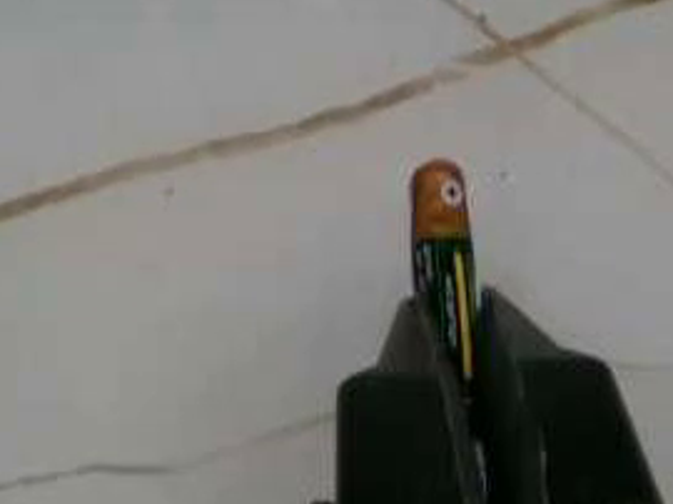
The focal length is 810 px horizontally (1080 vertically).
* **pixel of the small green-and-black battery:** (442, 243)
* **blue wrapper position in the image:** Can't see any blue wrapper.
